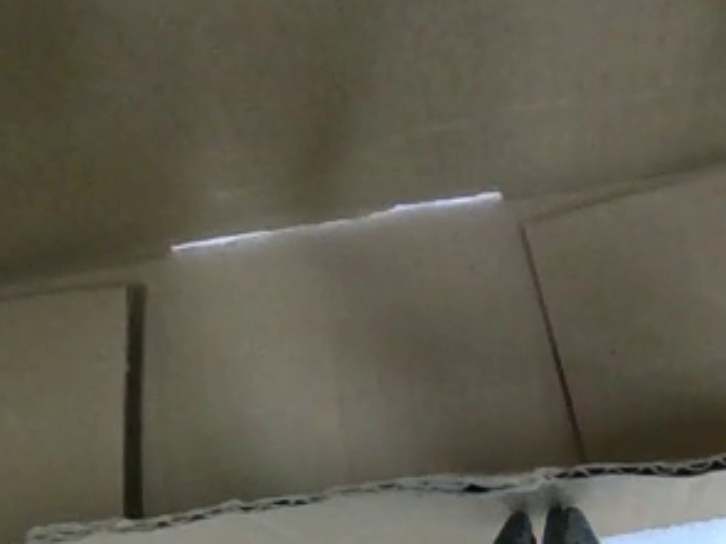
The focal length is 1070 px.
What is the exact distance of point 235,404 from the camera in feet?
0.591

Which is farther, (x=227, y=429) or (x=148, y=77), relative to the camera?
(x=227, y=429)

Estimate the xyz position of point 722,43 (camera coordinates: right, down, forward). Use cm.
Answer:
(5.2, -3.3, 15.2)

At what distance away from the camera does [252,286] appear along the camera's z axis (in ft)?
0.616

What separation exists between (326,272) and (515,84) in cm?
4.9

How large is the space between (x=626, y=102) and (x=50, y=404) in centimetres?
10.6

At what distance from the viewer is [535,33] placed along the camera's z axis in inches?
5.78

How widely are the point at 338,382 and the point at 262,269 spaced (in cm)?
2.5

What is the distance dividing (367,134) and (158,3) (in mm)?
41

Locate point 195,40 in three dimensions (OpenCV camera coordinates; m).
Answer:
(-0.020, -0.029, 0.144)

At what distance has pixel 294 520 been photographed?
152 mm

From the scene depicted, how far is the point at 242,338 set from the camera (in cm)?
18.4

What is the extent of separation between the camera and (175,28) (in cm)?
14.2

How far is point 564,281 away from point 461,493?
0.161 ft

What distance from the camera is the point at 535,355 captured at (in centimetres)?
17.6

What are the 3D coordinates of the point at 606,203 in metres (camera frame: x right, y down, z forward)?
(0.043, -0.012, 0.186)

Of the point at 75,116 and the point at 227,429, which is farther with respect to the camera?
the point at 227,429

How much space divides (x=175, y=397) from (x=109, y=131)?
0.046 metres

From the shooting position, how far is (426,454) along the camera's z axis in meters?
0.172

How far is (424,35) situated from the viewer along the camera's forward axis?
0.479ft
